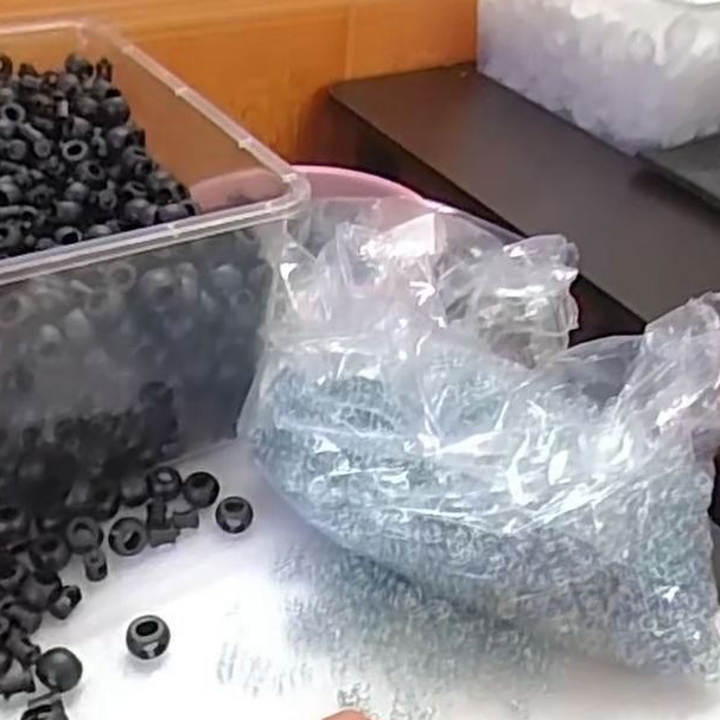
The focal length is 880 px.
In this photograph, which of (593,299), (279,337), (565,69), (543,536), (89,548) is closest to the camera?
(543,536)

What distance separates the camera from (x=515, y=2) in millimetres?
863

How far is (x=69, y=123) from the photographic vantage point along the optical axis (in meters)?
0.519

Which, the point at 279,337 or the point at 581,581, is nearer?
the point at 581,581

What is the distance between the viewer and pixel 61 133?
20.32 inches

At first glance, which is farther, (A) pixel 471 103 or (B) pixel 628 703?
(A) pixel 471 103

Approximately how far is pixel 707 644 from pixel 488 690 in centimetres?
9.5

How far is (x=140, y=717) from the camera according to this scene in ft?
1.133

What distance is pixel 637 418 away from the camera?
1.186 feet

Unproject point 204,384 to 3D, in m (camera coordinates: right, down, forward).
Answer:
(-0.075, 0.012, 0.423)

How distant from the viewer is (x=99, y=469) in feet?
1.396

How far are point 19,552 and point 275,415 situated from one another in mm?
131

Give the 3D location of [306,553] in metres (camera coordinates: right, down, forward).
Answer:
(-0.025, 0.090, 0.406)

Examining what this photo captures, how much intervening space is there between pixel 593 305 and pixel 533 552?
30.2 centimetres

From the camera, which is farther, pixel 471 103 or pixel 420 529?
pixel 471 103

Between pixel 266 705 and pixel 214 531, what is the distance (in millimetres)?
96

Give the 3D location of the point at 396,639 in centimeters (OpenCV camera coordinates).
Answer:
(1.6, 12.0, 37.0)

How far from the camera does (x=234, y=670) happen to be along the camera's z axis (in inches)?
14.13

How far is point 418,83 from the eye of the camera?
3.063 ft

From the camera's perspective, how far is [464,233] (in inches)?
22.96

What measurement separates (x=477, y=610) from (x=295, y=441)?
0.113 m

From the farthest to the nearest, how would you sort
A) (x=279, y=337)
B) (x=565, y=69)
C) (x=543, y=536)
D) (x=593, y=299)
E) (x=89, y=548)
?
(x=565, y=69) > (x=593, y=299) > (x=279, y=337) > (x=89, y=548) > (x=543, y=536)

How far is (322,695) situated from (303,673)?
0.013 meters
